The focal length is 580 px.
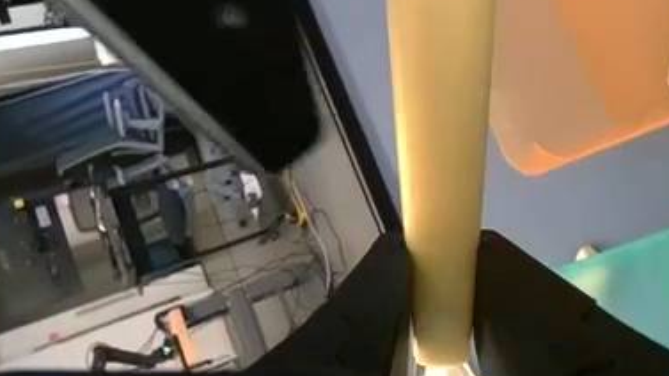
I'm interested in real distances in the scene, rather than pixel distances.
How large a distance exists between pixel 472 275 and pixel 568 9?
25.2 centimetres

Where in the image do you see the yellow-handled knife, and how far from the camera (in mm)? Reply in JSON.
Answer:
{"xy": [442, 96], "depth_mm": 72}

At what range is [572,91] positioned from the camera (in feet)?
0.967

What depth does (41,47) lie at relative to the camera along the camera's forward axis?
408.7 cm

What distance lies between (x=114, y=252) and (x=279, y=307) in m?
0.955

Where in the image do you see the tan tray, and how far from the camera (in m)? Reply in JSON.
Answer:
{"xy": [662, 41], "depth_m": 0.251}

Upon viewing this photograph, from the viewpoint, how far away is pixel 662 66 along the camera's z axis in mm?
255

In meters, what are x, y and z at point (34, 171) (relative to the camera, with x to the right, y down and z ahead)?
(-1.924, -0.115, 3.866)

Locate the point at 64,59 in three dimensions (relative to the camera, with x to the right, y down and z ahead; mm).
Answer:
(-1888, -911, 4155)

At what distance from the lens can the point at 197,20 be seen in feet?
0.240

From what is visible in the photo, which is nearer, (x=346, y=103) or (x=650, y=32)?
(x=650, y=32)

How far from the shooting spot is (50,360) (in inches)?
145.19

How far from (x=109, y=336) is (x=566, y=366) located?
4095 millimetres

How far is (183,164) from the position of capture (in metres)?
4.079

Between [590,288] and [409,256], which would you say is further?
[590,288]

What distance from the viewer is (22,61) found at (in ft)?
13.322

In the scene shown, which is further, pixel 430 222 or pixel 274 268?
pixel 274 268

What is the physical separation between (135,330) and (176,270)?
67.4 cm

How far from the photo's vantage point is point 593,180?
12.41 inches
